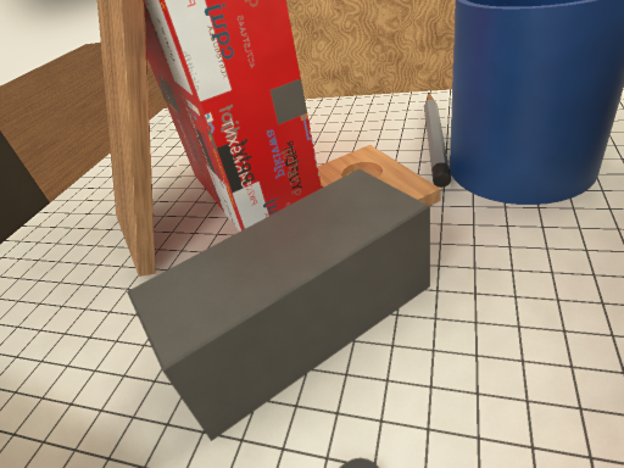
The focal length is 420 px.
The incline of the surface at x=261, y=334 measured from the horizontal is 90°.
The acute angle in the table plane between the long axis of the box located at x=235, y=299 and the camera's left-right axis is 34°.
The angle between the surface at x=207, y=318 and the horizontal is 0°.
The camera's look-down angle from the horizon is 38°.
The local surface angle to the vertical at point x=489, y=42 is 0°.
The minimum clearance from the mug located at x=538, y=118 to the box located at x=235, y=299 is 69 mm.
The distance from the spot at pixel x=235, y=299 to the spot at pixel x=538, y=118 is 159 mm.
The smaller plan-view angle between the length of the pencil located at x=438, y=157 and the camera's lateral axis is 81°.
